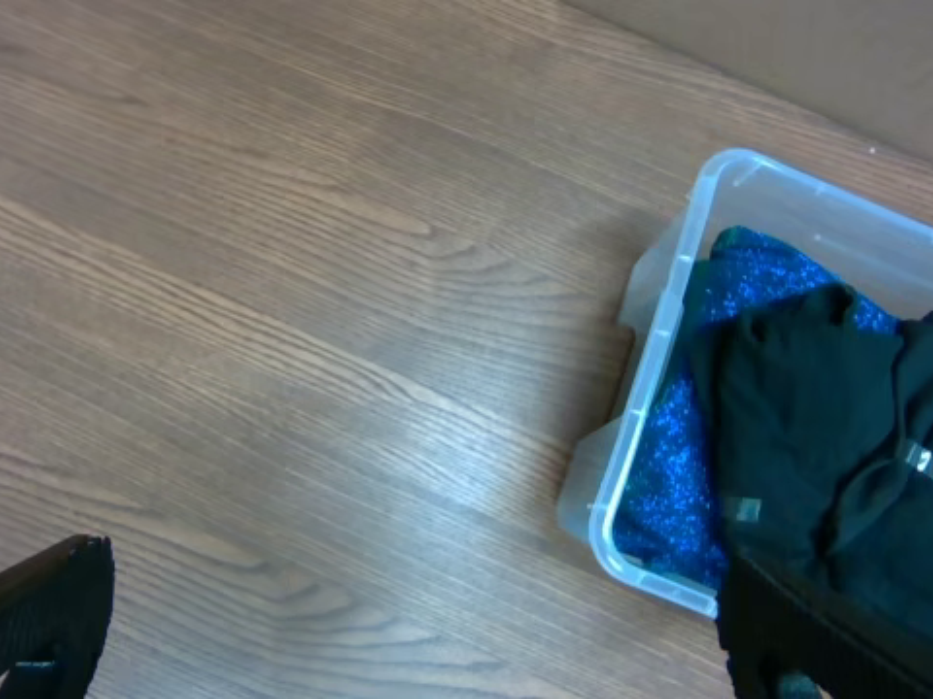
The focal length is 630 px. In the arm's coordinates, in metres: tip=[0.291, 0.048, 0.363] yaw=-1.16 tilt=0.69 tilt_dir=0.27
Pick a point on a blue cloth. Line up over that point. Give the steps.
Blue cloth: pixel (673, 476)
Where the gripper would land: (350, 513)
Offset right in the image: about 0.183 m
Offset up in the image: about 0.024 m
Image right, in the arm's axes = (cos(yaw), sin(yaw)) = (cos(-1.16), sin(-1.16)) = (0.399, -0.917)
Image up, in the arm's axes = (-sin(yaw), cos(yaw)) = (0.917, 0.399)
Move = offset right * image right + offset up * image up = 0.183 * (0.399, -0.917) + 0.024 * (0.917, 0.399) = (0.095, -0.158) m
Goal = tip + move = (0.291, 0.048) + (0.095, -0.158) = (0.386, -0.110) m
Length of the move = sqrt(0.095^2 + (-0.158)^2) = 0.184 m
Lined up already (within 0.02 m)? 0.184 >= 0.02, so no
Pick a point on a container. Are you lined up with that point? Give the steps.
Container: pixel (673, 321)
Where the gripper would land: (350, 513)
Offset right in the image: about 0.181 m
Offset up in the image: about 0.113 m
Image right, in the arm's axes = (cos(yaw), sin(yaw)) = (cos(-1.16), sin(-1.16)) = (0.399, -0.917)
Image up, in the arm's axes = (-sin(yaw), cos(yaw)) = (0.917, 0.399)
Move = offset right * image right + offset up * image up = 0.181 * (0.399, -0.917) + 0.113 * (0.917, 0.399) = (0.176, -0.121) m
Goal = tip + move = (0.291, 0.048) + (0.176, -0.121) = (0.467, -0.073) m
Length of the move = sqrt(0.176^2 + (-0.121)^2) = 0.214 m
Lined up (within 0.02 m)? 0.214 >= 0.02, so no
